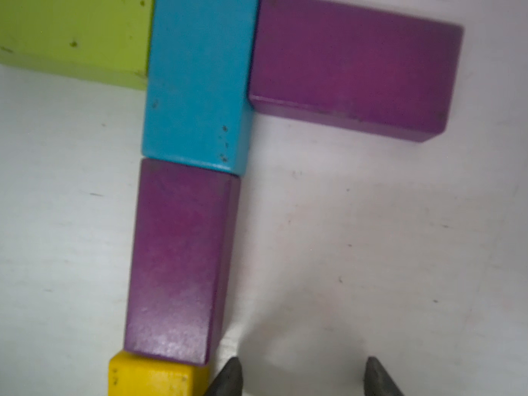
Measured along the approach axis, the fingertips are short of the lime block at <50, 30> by 0.027 m.
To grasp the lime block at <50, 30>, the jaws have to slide left.
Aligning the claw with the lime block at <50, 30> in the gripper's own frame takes 0.073 m left and 0.102 m up.
